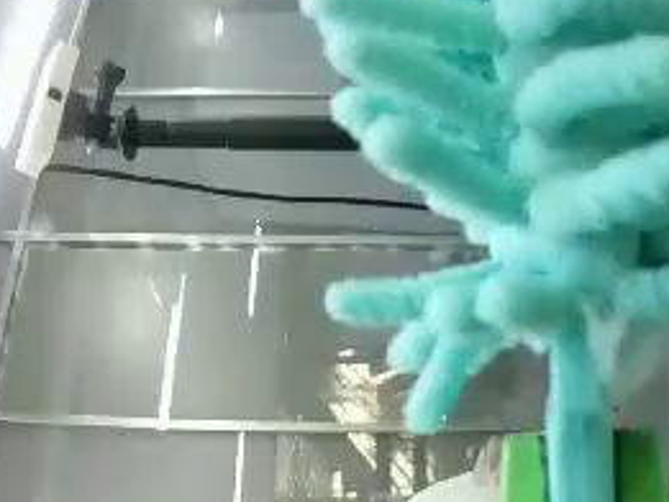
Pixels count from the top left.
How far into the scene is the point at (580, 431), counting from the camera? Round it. about 12 cm
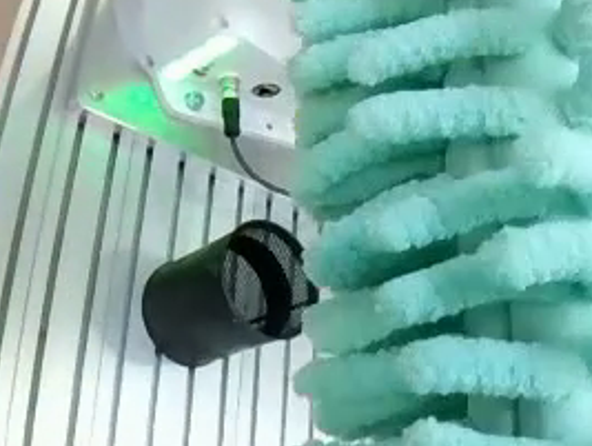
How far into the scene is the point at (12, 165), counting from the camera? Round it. about 46 cm
